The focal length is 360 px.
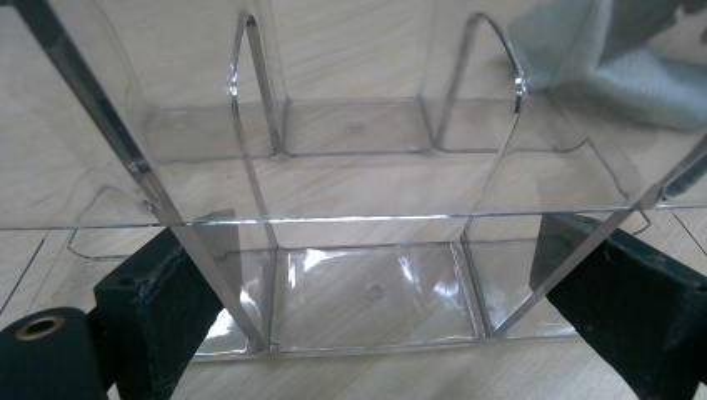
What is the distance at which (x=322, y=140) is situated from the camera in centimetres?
20.0

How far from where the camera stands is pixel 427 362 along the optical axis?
125mm

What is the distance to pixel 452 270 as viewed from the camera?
0.473 feet

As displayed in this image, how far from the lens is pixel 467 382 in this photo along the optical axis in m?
0.12

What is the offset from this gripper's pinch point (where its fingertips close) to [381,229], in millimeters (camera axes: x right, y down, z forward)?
(3, 5, 50)

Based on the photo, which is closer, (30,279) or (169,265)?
(169,265)

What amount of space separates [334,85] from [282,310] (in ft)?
0.50

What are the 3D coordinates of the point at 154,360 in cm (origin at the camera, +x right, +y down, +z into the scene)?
(-3.4, 2.8, 6.2)

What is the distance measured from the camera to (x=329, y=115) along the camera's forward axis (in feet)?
0.70

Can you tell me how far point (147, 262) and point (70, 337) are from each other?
1.6 cm

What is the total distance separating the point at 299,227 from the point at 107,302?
0.11m

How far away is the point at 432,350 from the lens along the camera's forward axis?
0.417 feet

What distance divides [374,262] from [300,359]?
0.154 feet

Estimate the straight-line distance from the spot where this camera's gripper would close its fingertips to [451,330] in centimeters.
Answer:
5.2

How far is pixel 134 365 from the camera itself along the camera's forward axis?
0.06 m

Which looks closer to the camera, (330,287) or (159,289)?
(159,289)

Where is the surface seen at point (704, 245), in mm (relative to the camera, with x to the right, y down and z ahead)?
(154, 20, 157)

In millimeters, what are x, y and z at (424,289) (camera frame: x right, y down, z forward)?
(28, 35, 143)

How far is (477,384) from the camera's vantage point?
0.12 metres

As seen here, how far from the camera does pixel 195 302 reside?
0.246 ft

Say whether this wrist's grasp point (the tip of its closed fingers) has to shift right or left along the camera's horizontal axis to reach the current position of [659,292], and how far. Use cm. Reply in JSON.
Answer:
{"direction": "right", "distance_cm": 4.4}

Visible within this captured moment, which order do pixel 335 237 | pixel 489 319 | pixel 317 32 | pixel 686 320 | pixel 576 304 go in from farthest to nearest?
pixel 317 32, pixel 335 237, pixel 489 319, pixel 576 304, pixel 686 320

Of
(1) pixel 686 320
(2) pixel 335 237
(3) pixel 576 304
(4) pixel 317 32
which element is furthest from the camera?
(4) pixel 317 32

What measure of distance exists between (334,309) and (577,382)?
0.288 ft

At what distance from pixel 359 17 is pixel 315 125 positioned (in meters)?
0.14

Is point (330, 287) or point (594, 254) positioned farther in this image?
point (330, 287)

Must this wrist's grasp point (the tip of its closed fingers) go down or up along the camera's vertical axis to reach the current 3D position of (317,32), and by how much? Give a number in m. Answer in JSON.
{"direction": "up", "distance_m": 0.138}
